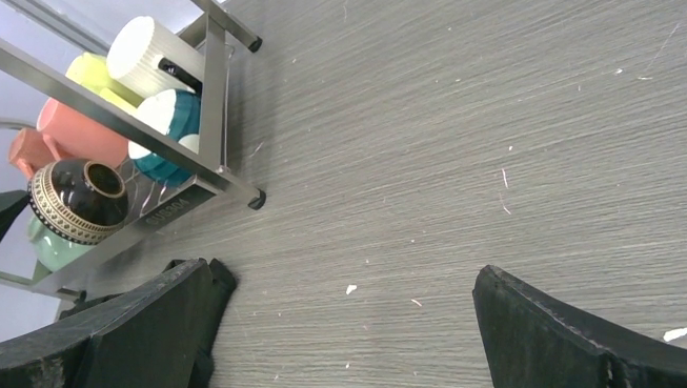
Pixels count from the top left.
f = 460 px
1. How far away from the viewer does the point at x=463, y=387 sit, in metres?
Roughly 0.293 m.
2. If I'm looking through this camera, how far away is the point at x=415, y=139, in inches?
Estimated at 15.9 in.
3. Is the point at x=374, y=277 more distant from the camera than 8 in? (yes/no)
yes
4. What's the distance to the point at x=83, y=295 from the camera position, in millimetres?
678 mm from the camera.
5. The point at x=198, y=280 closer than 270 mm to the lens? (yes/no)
yes
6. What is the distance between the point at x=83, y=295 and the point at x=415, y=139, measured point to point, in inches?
Just about 22.4 in.
